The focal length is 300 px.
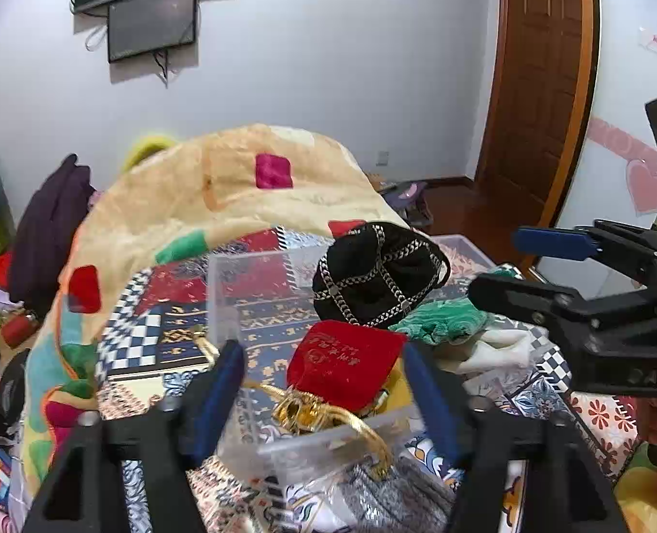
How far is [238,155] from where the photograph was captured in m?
0.596

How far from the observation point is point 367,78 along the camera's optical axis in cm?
137.2

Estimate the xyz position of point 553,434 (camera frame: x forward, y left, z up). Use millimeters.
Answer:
(52, -60, -45)

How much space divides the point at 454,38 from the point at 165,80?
1.709 m

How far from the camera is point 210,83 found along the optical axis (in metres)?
1.078

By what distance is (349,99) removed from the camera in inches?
55.54

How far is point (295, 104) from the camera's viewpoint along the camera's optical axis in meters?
1.319

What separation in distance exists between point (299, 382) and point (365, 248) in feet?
0.379

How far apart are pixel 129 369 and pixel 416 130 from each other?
6.344 feet

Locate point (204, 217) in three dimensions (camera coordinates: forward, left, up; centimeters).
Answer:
(53.6, 24.0, 9.6)

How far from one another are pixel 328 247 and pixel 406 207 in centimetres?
128.6

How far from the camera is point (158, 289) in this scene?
0.329 meters

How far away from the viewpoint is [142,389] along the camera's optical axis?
197mm

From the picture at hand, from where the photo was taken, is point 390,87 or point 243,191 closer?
point 243,191

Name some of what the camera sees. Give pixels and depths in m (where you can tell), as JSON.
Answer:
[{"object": "black chain-trimmed mask", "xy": [374, 276]}, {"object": "wooden door", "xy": [542, 84], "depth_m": 1.220}, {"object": "clear plastic bin", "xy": [248, 276]}, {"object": "red velvet pouch", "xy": [345, 358], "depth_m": 0.166}, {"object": "green knit cloth", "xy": [441, 320], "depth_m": 0.185}, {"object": "beige blanket", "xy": [239, 185], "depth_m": 0.586}]

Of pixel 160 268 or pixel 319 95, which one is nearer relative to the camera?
pixel 160 268

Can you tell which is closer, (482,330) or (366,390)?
(366,390)

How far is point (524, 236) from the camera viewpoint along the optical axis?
0.161m
